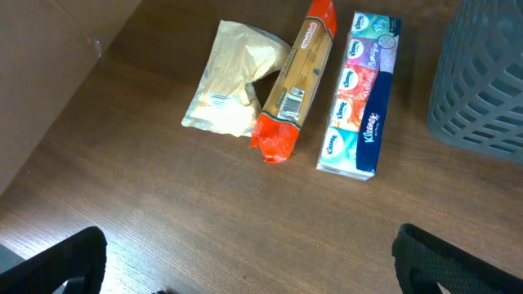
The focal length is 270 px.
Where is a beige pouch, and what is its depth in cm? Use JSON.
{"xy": [249, 52], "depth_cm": 44.4}
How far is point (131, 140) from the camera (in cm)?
47.1
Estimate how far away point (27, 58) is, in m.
0.433
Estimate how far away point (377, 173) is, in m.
0.392
